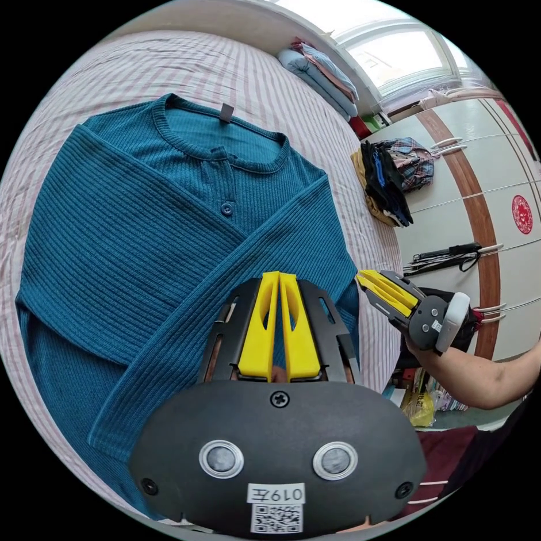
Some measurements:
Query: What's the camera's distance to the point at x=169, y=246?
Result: 145mm
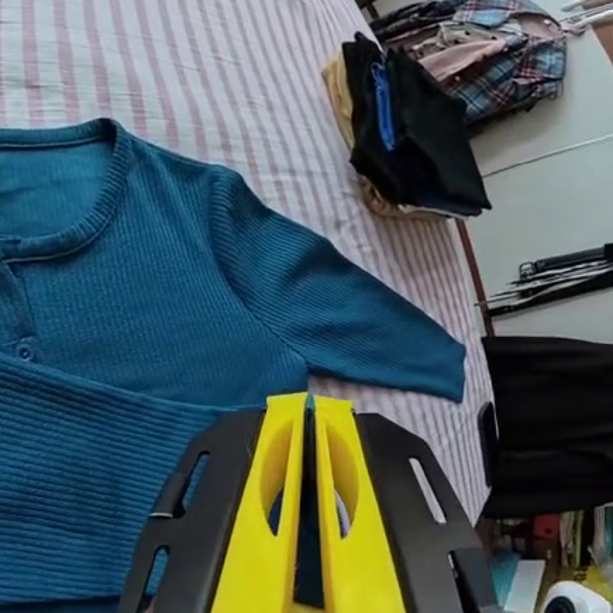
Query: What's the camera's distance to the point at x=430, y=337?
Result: 761mm
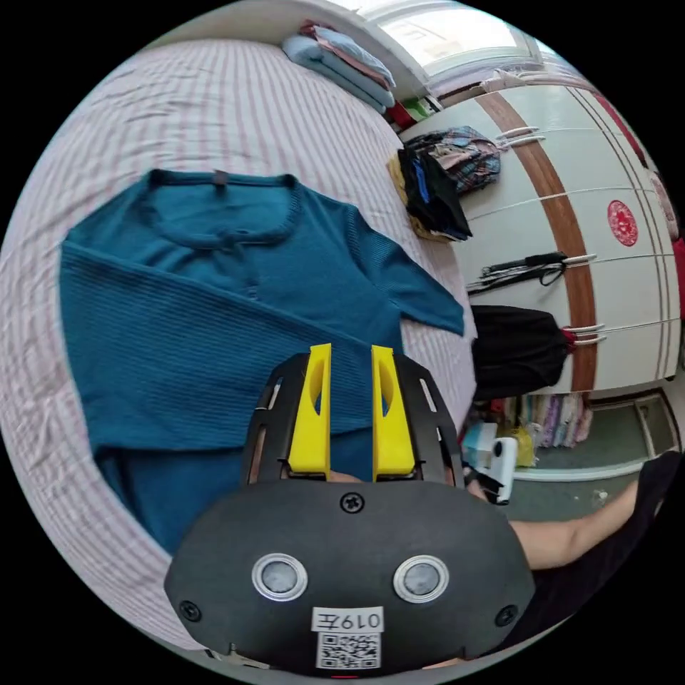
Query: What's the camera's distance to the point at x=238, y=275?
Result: 228mm
